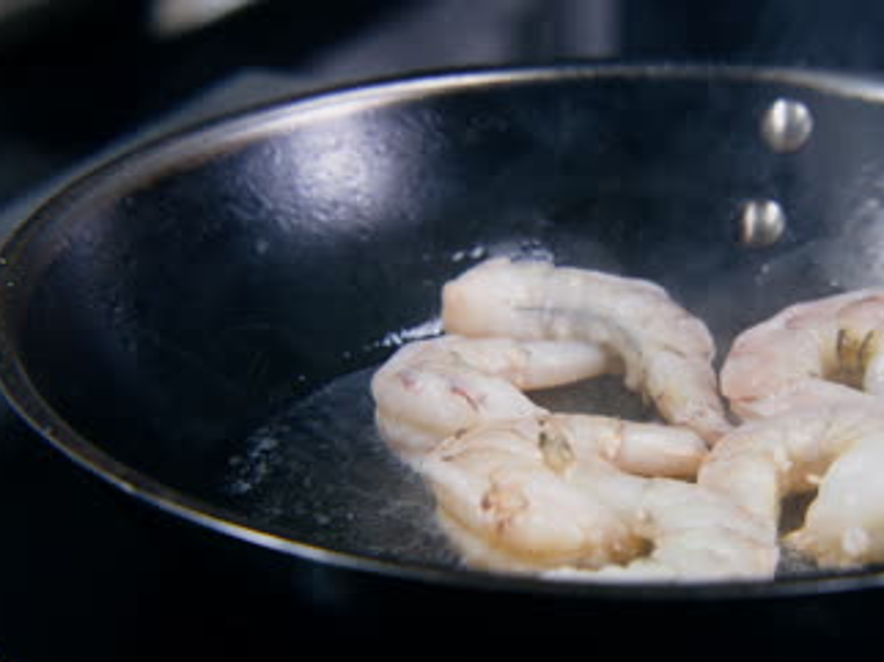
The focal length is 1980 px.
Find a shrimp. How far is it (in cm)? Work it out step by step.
Pixel: (591, 501)
Endpoints: (418, 468), (772, 534)
Size in pixels = √((772 − 418)² + (534 − 468)²) = 360 px
Real size ≈ 7.0 cm
Depth = focal length × real size ÷ size in pixels = 1980 × 7.0 ÷ 360 = 38.5 cm
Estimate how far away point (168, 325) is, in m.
0.461
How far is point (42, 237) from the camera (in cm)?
41.2
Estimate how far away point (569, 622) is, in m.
0.322
